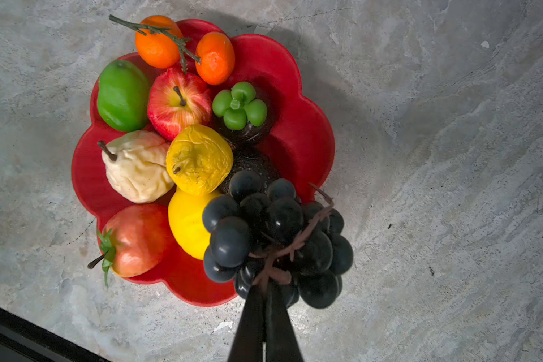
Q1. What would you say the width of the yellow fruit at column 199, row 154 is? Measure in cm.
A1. 5.0 centimeters

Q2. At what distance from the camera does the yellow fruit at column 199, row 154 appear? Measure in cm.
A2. 18.7 centimeters

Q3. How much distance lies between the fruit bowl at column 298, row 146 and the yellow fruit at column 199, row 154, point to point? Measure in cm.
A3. 10.9 centimeters

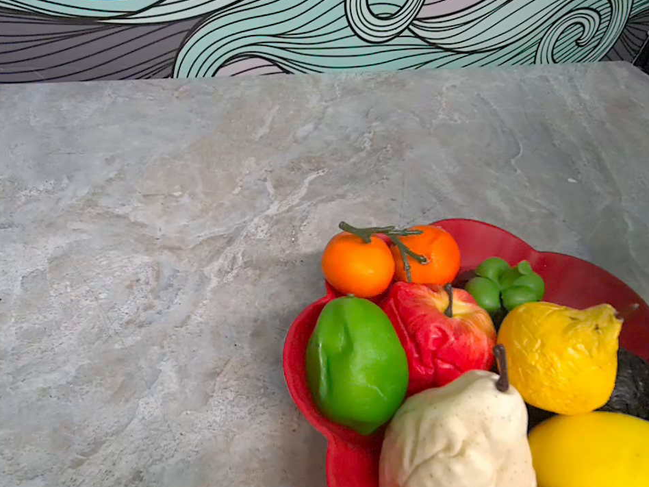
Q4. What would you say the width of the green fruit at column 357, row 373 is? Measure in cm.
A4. 5.4 centimeters

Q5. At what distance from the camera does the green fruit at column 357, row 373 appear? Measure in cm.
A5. 22.7 centimeters

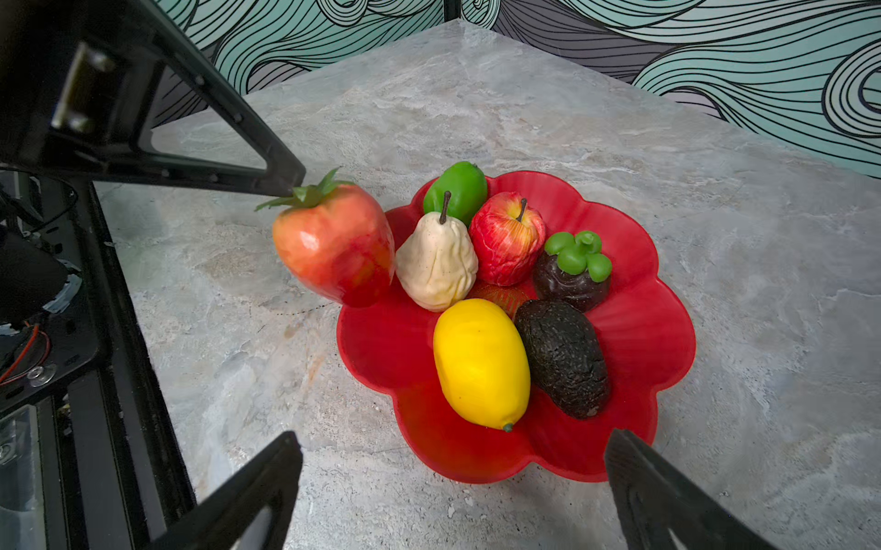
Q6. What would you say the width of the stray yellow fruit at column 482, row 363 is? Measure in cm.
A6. 5.7 centimeters

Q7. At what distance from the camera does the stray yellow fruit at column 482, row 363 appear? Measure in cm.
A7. 18.7 centimeters

